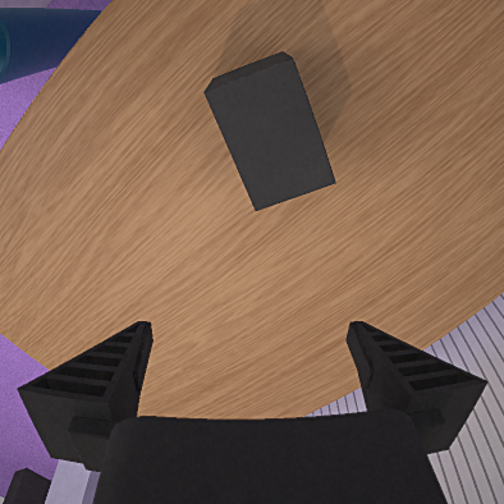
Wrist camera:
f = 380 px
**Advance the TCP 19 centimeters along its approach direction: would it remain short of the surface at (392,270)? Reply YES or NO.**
YES.

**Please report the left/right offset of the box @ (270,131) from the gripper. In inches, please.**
1.0 right

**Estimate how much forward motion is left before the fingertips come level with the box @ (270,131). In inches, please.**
7.1

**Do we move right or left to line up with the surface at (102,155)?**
left

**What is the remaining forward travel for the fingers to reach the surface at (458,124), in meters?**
0.254

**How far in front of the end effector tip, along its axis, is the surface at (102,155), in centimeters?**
27.5

